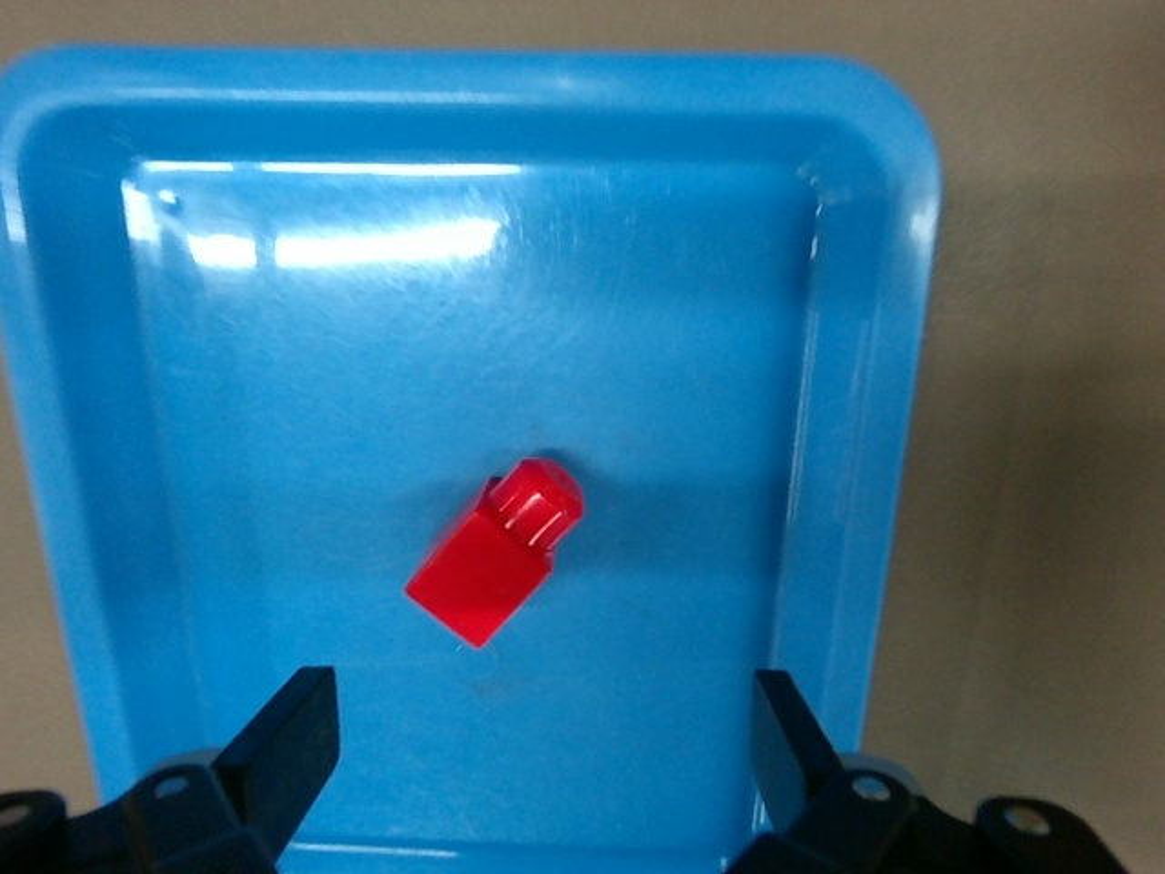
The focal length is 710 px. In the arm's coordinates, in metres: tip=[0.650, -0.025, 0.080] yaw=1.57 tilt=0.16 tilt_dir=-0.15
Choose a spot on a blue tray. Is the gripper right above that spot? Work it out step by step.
Blue tray: pixel (364, 328)
Spot straight below the gripper: (563, 567)
Offset right in the picture ≈ -0.060 m
Offset up in the picture ≈ 0.083 m
Picture right, in the arm's axes = (cos(yaw), sin(yaw)) = (cos(1.57), sin(1.57)) = (0.001, 1.000)
Picture up, in the arm's axes = (-sin(yaw), cos(yaw)) = (-1.000, 0.001)
Move = offset right × picture right + offset up × picture up = -0.060 × (0.001, 1.000) + 0.083 × (-1.000, 0.001) = (-0.083, -0.060) m
Goal = tip + move = (0.650, -0.025) + (-0.083, -0.060) = (0.567, -0.085) m
Length of the move = √((-0.083)² + (-0.060)²) = 0.102 m
Lined up (within 0.02 m)? 0.102 ≥ 0.02, so no
